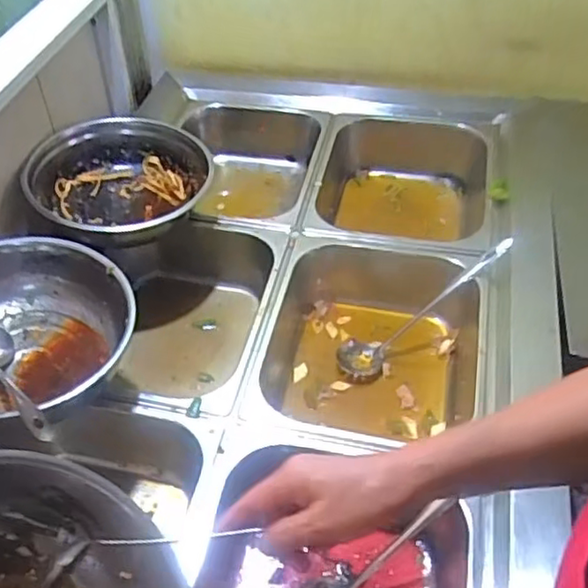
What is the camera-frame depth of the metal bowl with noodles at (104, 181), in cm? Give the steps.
Edges: (18, 184), (214, 173)
True size parallel to the image plane ≈ 28.0 cm
Size in pixels = √((214 − 18)² + (184 − 173)²) = 196 px
Focal length ≈ 650 px
Distance from the camera = focal length × true size / size in pixels = 650 × 28.0 / 196 = 92.9 cm
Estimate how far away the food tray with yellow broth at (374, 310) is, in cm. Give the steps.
Edges: (262, 337), (482, 337)
True size parallel to the image plane ≈ 28.1 cm
Size in pixels = 482 − 262 = 220 px
Distance from the camera = focal length × true size / size in pixels = 650 × 28.1 / 220 = 83.0 cm
